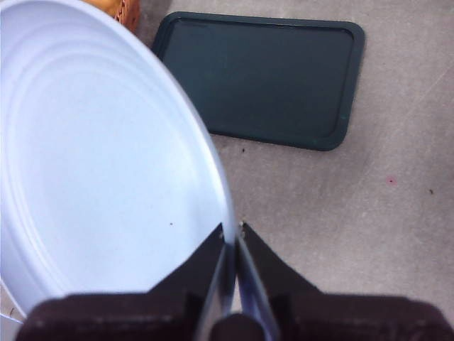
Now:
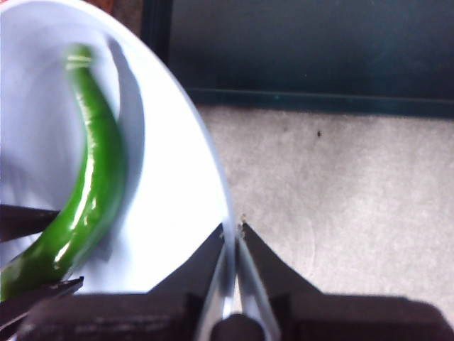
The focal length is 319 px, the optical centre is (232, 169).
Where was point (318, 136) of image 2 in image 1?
[243, 151]
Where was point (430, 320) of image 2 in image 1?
on the gripper
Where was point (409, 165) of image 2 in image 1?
[288, 170]
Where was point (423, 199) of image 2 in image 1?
[294, 188]
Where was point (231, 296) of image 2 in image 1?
moved
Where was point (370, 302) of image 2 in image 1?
on the gripper
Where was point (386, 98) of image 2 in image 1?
[279, 134]
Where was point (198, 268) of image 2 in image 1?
on the gripper
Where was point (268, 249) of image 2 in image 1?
on the gripper
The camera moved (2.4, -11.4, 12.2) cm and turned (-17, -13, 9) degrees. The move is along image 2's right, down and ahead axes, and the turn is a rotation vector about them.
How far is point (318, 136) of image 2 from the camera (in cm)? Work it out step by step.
Match in image 1: (243, 151)
Lens distortion: small
With the camera's turn undone = (243, 151) rotated by (17, 13, -9) degrees = (309, 41)
Shift in y = 41 - 136 = -95 px
Pixels from centre = 41 - 169 = -128 px
Depth = (focal length × move down - pixels from centre × move ahead) / shift = (319 × (-11.4) - (-128) × 12.2) / (-95) = (-3636.6 - (-1561.6)) / (-95) = -2075 / (-95) = 21.8 cm
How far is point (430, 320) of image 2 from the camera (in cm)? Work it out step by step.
Match in image 1: it moves with the camera, so can't triangulate
Depth by eye ≈ 5.4 cm
